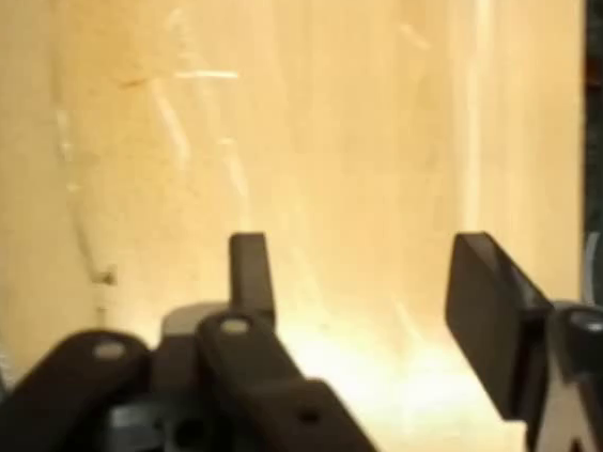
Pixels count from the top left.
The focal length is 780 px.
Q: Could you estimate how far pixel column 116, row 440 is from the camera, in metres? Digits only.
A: 0.109
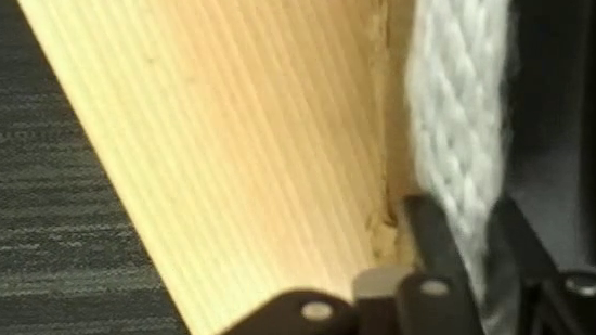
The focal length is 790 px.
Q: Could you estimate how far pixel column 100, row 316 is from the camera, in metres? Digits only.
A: 1.266
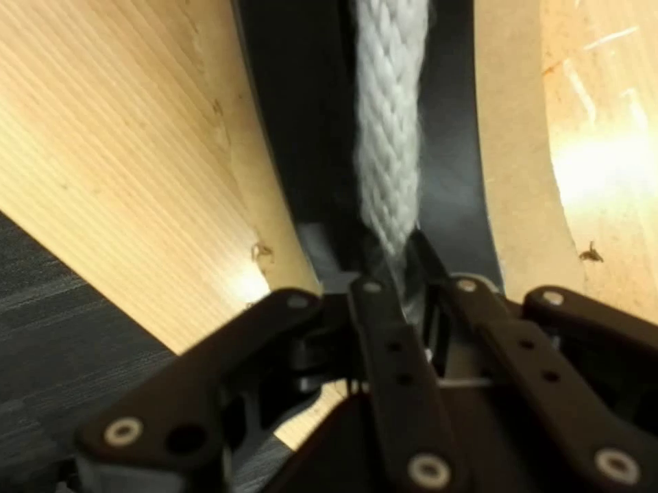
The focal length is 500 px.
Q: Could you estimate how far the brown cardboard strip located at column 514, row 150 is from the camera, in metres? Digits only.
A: 0.189
